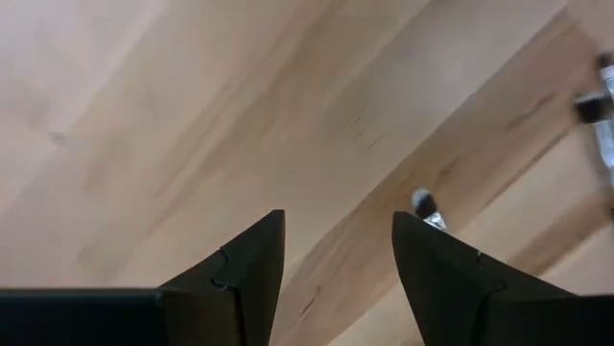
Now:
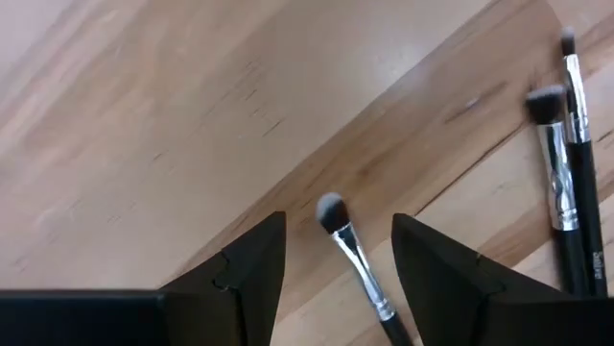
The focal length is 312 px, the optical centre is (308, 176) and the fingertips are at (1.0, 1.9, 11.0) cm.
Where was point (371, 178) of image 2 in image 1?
[452, 176]
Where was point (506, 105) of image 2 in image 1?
[557, 110]
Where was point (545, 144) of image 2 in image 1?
[596, 139]
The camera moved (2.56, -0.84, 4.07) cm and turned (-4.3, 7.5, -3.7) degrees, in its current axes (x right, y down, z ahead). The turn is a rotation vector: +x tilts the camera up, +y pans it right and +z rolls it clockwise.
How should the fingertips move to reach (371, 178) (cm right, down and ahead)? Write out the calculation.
Match in image 1: (452, 176)
Lens distortion: small
Corrected for the turn = (452, 176) rotated by (4.3, -7.5, 3.7) degrees = (406, 161)
Shift in x = 406 - 371 = 35 px
Pixels from centre = 406 - 308 = 98 px
Depth = (focal length · move right - pixels from centre · move ahead) / shift = (312 · 2.56 - 98 · 4.07) / 35 = (798.72 - 398.86) / 35 = 399.86 / 35 = 11.4 cm
Right of the camera = (x - centre x) · depth / focal length = (371 - 308) · 11.4 / 312 = 2.3 cm
Down from the camera = (y - centre y) · depth / focal length = (178 - 176) · 11.4 / 312 = 0.1 cm
From the fingertips = (right, down, depth) - fingertips = (2.3, 0.1, 11.4) - (1.0, 1.9, 11.0) = (1.3, -1.8, 0.4) cm
Would the fingertips close on that exact spot? maybe
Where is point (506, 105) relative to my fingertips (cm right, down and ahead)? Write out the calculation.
Match in image 1: (557, 110)
Lens distortion: small
Corrected for the turn = (557, 110) rotated by (4.3, -7.5, 3.7) degrees = (503, 106)
Shift in x = 503 - 506 = -3 px, too small to triangulate
Depth ≈ 11.1 cm
Right of the camera = (x - centre x) · depth / focal length = (506 - 308) · 11.1 / 312 = 7.0 cm
Down from the camera = (y - centre y) · depth / focal length = (105 - 176) · 11.1 / 312 = -2.5 cm
From the fingertips = (right, down, depth) - fingertips = (7.0, -2.5, 11.1) - (1.0, 1.9, 11.0) = (6.0, -4.4, 0.1) cm
Would the fingertips close on that exact spot? no
